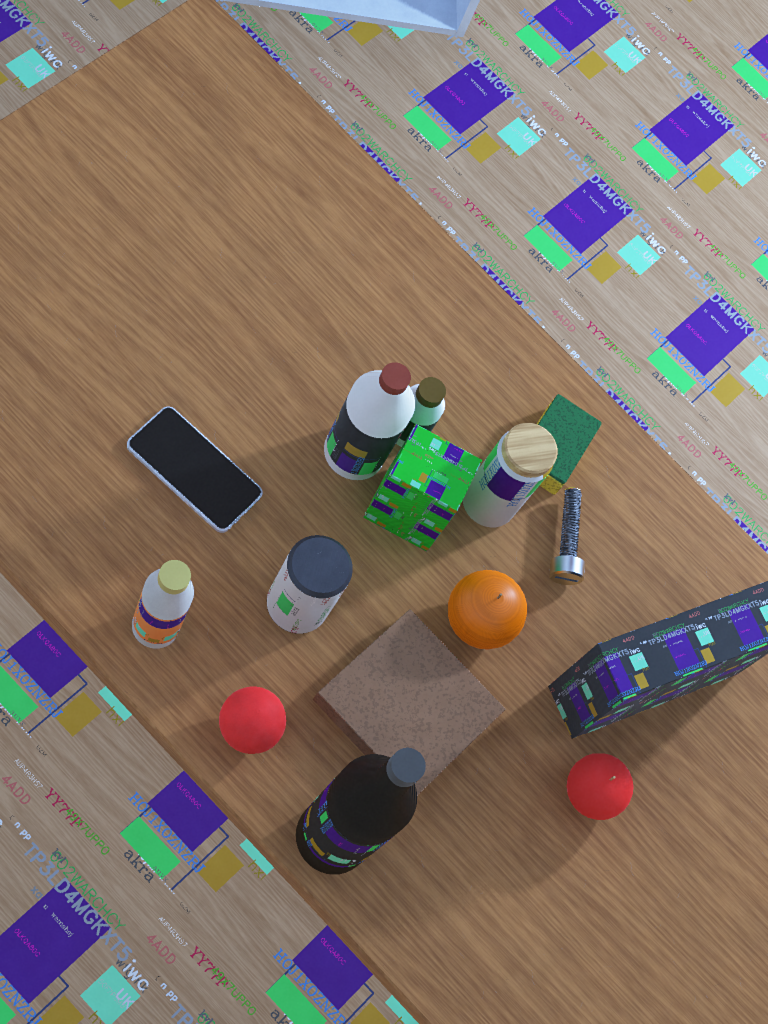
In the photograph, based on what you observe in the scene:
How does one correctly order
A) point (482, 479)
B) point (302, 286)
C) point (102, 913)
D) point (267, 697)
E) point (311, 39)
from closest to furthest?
point (267, 697)
point (482, 479)
point (302, 286)
point (102, 913)
point (311, 39)

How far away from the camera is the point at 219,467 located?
1.824 meters

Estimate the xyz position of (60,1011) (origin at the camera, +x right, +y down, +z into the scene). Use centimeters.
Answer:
(-42.6, 65.8, 226.1)

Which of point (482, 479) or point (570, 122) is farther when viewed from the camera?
point (570, 122)

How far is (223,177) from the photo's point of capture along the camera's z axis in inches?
77.53

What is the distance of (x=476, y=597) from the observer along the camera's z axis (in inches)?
69.64

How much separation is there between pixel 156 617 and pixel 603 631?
1.663 ft

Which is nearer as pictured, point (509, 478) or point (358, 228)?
point (509, 478)

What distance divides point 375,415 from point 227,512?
0.647 ft

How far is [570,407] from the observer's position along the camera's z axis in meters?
1.921

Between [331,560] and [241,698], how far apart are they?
0.530 feet

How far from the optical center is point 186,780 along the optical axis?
2415 mm

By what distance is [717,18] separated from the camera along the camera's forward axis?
3.185m

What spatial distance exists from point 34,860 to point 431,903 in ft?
2.653

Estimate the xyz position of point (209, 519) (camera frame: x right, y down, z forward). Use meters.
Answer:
(-0.183, 0.008, 1.799)

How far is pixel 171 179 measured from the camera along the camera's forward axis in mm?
1952

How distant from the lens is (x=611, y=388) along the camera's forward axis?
2828mm
